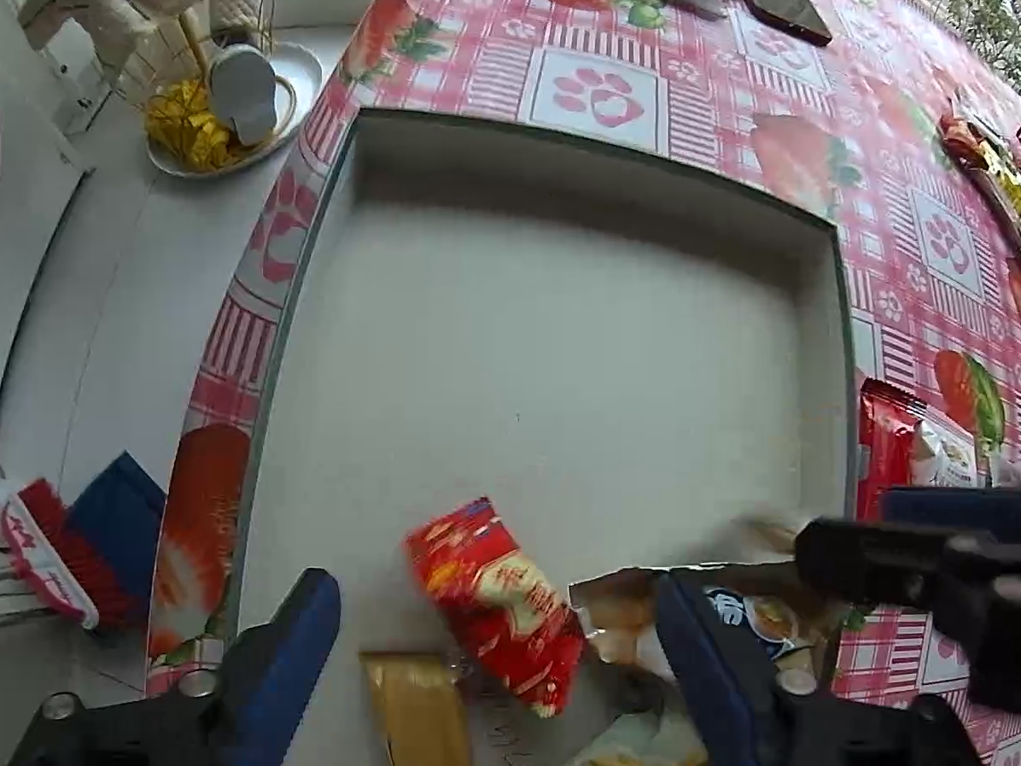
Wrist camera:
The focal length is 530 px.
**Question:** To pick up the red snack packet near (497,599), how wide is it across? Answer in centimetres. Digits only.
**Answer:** 3

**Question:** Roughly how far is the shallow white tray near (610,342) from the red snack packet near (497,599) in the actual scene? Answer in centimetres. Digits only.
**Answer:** 11

